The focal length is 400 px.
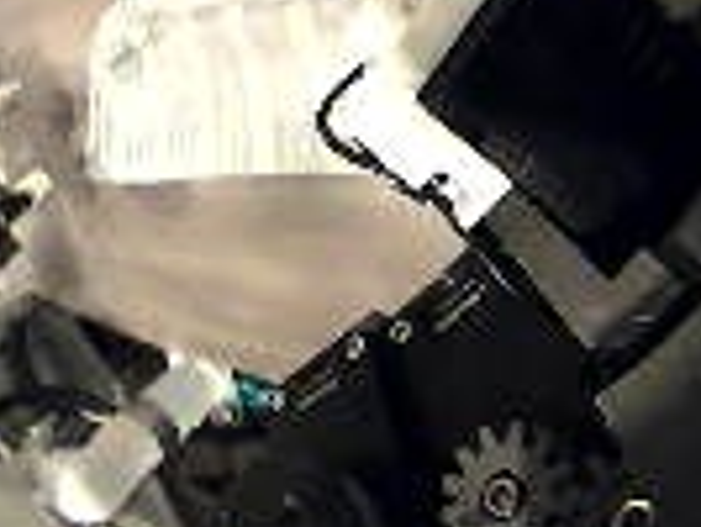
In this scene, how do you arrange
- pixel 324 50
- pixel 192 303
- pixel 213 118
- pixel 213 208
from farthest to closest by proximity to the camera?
pixel 192 303
pixel 213 208
pixel 213 118
pixel 324 50

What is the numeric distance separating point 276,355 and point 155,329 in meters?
0.193

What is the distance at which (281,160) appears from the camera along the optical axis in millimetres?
334

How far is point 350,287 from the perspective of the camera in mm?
398

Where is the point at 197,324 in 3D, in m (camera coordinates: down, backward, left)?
(0.085, -0.497, 0.187)

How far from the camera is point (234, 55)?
301 millimetres

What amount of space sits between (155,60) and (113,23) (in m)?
0.068

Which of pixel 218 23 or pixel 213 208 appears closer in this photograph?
pixel 218 23

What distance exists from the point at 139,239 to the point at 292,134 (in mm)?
272

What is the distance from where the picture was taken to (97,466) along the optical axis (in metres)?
0.454

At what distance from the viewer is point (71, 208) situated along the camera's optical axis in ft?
1.599

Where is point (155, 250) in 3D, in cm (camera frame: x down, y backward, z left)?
(-0.6, -46.1, 23.7)

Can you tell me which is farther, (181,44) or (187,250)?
(187,250)

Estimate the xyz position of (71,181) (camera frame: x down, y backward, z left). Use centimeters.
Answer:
(-9.3, -46.1, 38.6)

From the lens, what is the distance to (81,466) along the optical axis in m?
0.442

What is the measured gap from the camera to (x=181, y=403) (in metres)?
0.588

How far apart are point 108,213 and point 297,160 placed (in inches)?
11.99

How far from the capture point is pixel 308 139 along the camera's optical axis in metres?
0.319

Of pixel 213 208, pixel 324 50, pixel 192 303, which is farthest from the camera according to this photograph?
pixel 192 303

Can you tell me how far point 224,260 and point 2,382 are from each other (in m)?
1.581

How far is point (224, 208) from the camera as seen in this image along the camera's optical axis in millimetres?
398

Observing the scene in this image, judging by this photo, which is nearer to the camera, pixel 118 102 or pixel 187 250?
pixel 118 102

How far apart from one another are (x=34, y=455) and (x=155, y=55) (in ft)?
1.753
